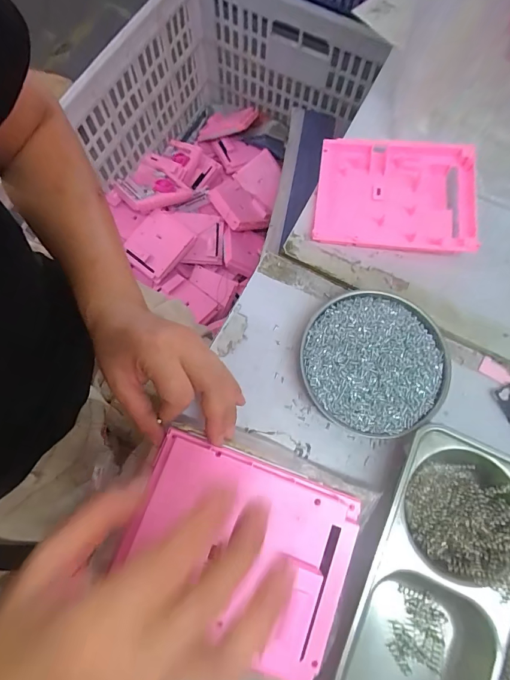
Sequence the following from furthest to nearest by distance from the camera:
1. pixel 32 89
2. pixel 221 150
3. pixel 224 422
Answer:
pixel 221 150 → pixel 32 89 → pixel 224 422

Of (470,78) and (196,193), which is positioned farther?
(196,193)

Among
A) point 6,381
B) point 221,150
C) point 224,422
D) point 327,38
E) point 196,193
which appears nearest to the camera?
point 224,422

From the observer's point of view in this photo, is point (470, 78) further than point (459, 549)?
Yes

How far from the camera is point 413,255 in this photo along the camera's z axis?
0.387m

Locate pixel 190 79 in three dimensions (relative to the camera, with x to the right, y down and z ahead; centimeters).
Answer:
(-18.4, -74.4, 105.3)

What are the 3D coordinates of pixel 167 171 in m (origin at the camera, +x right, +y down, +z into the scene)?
(-0.241, -0.467, 1.020)

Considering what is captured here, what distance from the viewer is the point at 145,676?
0.485 ft

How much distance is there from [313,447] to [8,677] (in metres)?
0.248

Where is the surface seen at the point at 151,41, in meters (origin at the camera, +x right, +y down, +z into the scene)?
(-0.245, -0.704, 0.868)

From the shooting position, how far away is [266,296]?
38.0 cm

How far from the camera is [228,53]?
3.306 feet

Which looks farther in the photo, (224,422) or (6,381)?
(6,381)

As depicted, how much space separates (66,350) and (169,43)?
93.0 centimetres

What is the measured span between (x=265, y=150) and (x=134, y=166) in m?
0.376

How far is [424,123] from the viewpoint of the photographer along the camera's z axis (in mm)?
423

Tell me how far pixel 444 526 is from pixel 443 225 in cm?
28.3

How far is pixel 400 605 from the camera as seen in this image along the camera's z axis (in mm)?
305

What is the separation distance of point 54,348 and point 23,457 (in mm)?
118

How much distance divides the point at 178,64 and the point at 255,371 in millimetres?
1007

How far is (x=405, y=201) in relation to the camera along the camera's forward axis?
386 millimetres

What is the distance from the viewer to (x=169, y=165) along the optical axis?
3.398ft

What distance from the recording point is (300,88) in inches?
38.54
